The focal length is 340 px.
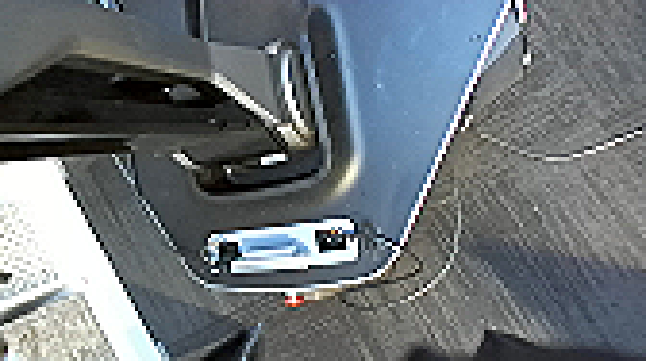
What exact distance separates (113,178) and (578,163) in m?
1.09

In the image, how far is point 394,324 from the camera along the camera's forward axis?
722 millimetres

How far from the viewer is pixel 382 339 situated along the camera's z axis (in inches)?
28.88

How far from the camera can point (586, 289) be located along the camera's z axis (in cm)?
60.6

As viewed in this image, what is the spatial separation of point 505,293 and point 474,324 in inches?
3.44

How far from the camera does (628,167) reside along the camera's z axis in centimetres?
57.3

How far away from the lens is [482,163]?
2.109 feet

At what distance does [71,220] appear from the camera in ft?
3.31

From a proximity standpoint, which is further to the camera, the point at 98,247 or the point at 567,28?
the point at 98,247

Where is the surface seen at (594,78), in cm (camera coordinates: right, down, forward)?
(48.2, -18.1, 57.3)

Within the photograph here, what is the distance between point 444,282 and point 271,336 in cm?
43.6

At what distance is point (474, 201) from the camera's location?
65.0cm

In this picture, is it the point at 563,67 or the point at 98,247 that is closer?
the point at 563,67

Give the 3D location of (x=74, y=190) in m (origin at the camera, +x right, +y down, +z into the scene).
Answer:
(-0.717, 0.020, 1.002)

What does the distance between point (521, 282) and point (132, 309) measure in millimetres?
1040

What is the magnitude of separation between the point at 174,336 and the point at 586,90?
1133 millimetres

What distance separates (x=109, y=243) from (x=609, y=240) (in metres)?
1.20

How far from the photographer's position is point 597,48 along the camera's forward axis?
567mm

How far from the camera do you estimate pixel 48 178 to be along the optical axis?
1007mm

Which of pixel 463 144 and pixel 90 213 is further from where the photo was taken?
pixel 90 213

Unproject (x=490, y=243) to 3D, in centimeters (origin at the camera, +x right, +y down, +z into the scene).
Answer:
(34.2, 11.7, 64.9)
